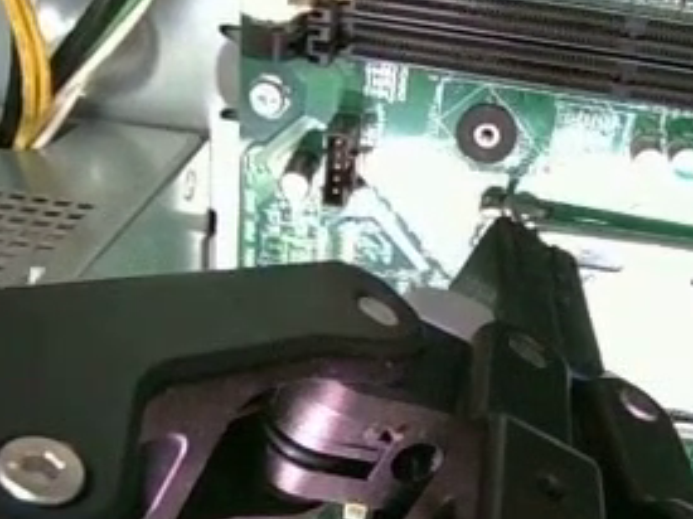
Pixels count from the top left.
<question>Roughly how far is the spot at (631, 338) from the spot at (195, 497) in the actual scene? No need to be exact. Don't use digits.</question>
<answer>Thirteen centimetres.</answer>
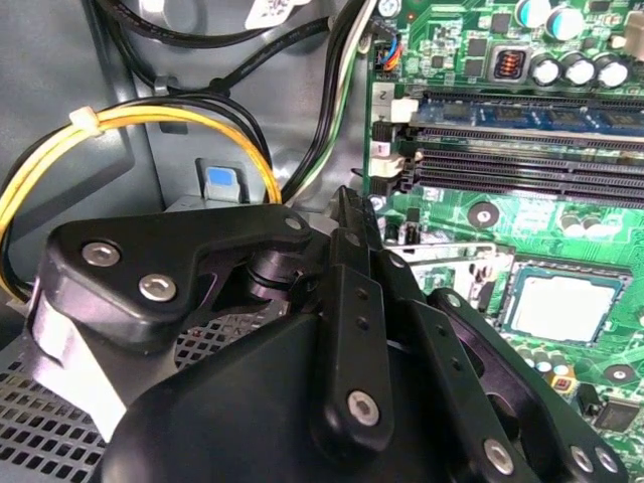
<question>Roughly how far is the spot at (48, 16) from the spot at (408, 178) in the actual scene? No need to be exact. Don't use digits.</question>
<answer>Fourteen centimetres.</answer>
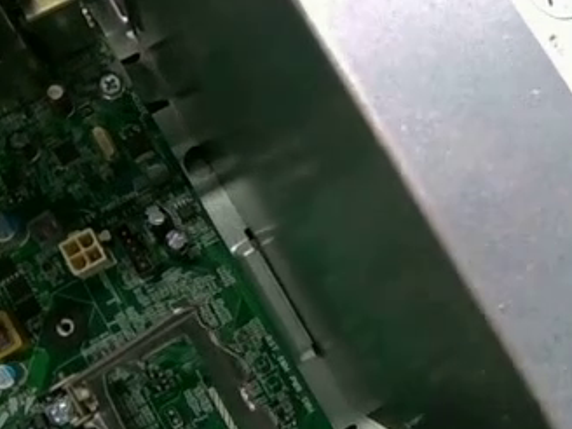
<question>Roughly how far is the spot at (391, 349) from the spot at (276, 30) in the actual scene? No need to be exact. Don't use digits.</question>
<answer>Six centimetres.</answer>
